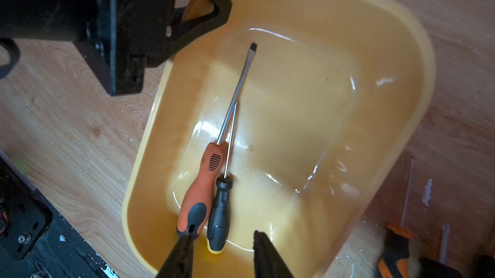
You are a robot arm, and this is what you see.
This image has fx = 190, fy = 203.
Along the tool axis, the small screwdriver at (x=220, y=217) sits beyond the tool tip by 8 cm.
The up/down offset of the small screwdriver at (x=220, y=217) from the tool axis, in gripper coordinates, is 7 cm down.
